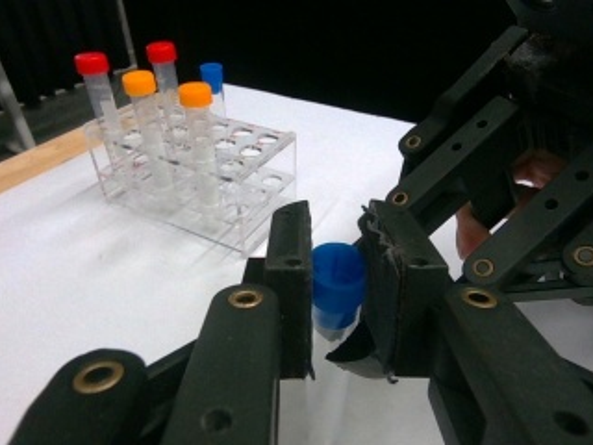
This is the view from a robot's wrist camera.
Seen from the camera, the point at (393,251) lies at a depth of 7.8 centimetres.
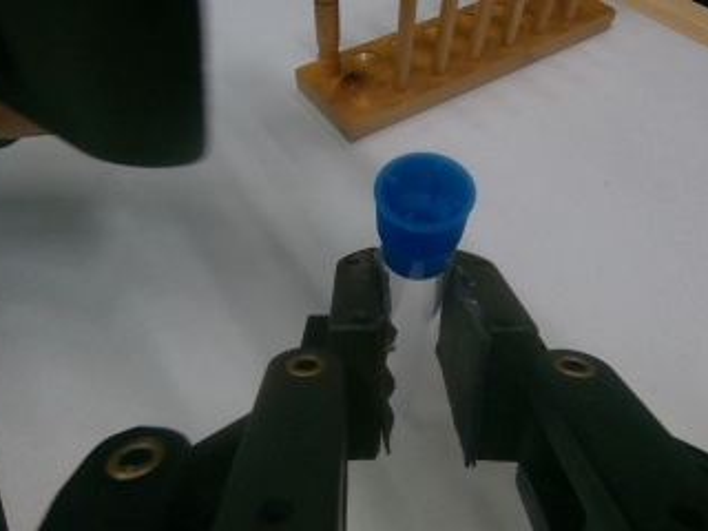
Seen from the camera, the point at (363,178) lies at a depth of 27.8 centimetres.
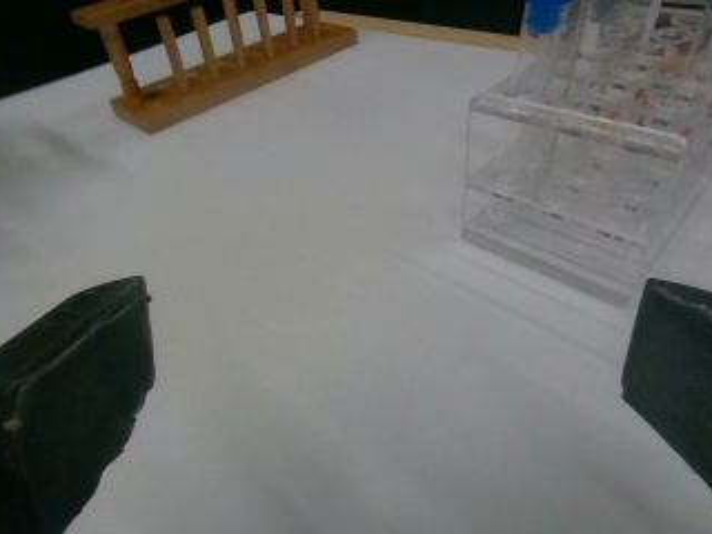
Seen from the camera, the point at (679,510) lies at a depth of 14.4 centimetres.
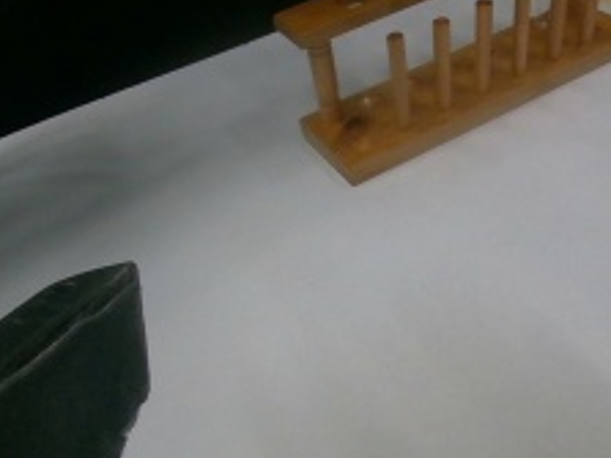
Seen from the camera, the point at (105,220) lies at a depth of 37.8 centimetres.
